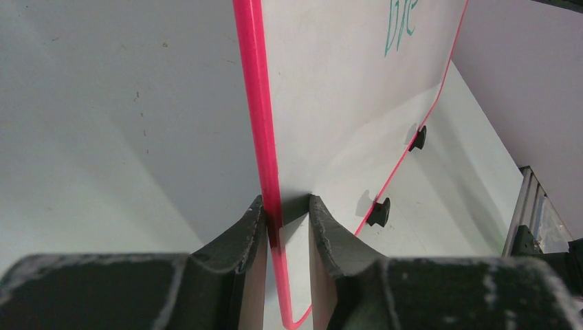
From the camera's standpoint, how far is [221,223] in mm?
228

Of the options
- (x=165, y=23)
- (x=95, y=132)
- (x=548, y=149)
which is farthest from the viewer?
(x=548, y=149)

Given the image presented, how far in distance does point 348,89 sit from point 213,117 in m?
0.149

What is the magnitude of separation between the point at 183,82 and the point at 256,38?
193mm

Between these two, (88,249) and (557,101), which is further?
(557,101)

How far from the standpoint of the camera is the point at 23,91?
184 millimetres

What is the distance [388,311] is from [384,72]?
0.169 meters

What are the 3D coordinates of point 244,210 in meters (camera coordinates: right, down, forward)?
(-0.040, 0.037, 0.243)

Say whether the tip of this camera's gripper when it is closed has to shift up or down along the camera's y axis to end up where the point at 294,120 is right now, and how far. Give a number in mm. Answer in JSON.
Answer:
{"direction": "up", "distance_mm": 35}

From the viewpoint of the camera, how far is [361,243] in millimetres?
86

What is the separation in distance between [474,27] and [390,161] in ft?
1.679

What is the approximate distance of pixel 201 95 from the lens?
255 mm

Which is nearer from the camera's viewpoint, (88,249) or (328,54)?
(328,54)

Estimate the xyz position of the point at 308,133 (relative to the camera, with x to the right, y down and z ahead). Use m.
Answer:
(0.006, -0.013, 0.122)

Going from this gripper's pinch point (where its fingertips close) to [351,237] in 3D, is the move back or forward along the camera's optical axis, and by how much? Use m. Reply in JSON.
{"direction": "back", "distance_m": 0.058}

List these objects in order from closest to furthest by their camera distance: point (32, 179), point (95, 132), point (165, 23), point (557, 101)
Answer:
point (32, 179) → point (95, 132) → point (165, 23) → point (557, 101)

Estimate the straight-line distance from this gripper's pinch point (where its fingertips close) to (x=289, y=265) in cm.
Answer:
3.5

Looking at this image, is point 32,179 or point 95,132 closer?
point 32,179

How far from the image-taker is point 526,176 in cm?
62.9

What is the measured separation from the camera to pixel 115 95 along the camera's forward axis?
8.43 inches

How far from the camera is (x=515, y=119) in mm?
637

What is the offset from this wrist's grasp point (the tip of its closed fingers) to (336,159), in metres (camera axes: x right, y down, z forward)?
(0.025, -0.022, 0.011)

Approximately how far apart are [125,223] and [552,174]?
2.675 feet

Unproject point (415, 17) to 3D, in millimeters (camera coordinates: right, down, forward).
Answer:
(81, -98, 194)

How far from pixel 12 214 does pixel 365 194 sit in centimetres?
23.3

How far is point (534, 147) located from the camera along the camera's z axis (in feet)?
2.099

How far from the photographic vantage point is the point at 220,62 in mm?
278
